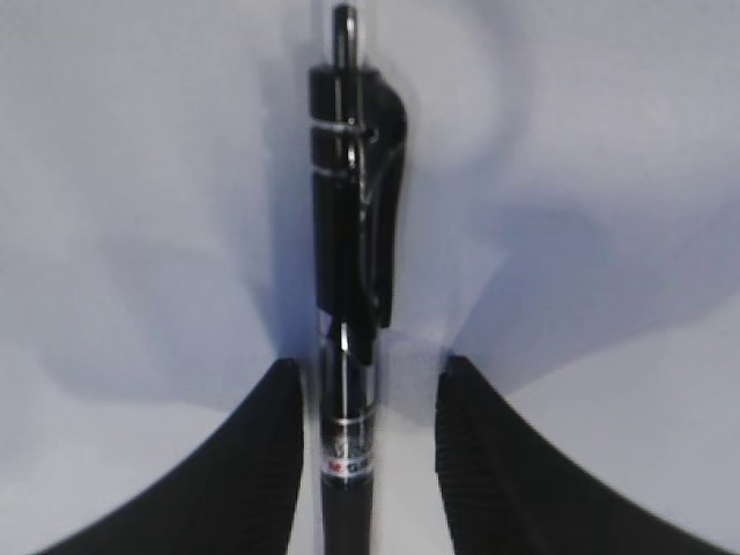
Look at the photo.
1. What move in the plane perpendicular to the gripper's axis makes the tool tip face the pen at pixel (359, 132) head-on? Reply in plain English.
To center the pen on the tool axis, the gripper moves 0.0 in to the left and 2.1 in up.
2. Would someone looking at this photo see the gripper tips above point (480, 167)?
No.
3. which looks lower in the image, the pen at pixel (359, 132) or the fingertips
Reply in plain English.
In the image, the fingertips appear lower than the pen at pixel (359, 132).
